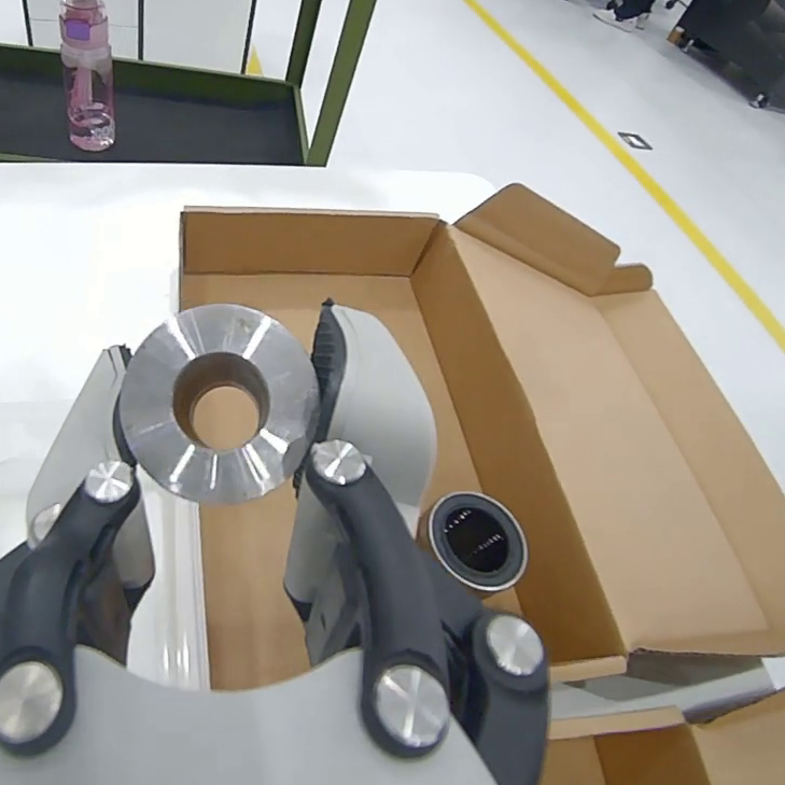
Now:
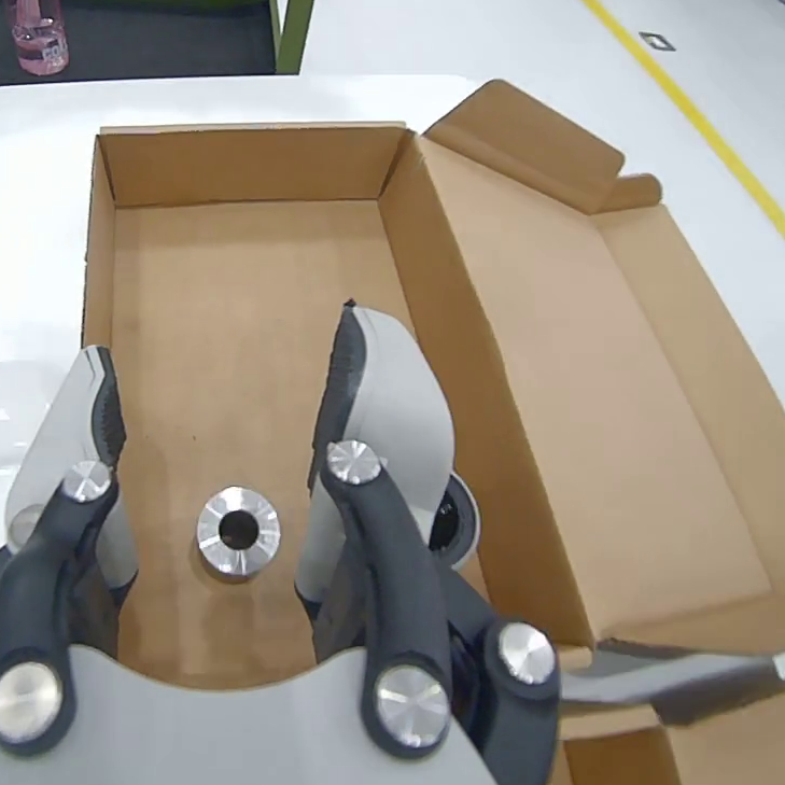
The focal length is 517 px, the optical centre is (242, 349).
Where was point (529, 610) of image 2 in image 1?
[565, 631]
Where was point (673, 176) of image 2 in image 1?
[658, 263]
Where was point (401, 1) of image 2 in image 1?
[401, 98]
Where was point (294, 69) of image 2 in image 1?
[323, 161]
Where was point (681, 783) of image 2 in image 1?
[706, 773]
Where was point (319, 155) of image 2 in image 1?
[365, 238]
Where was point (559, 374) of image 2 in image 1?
[578, 428]
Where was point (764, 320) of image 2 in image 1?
[746, 398]
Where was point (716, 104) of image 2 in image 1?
[692, 198]
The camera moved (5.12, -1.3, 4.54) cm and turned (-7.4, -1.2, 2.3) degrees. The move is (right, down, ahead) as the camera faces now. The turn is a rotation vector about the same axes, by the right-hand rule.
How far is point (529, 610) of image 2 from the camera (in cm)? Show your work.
In image 1: (565, 631)
Lens distortion: too large to triangulate
Depth ≈ 23.7 cm
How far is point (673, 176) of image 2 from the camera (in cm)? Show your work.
In image 1: (658, 263)
Lens distortion: too large to triangulate
Depth ≈ 140.4 cm
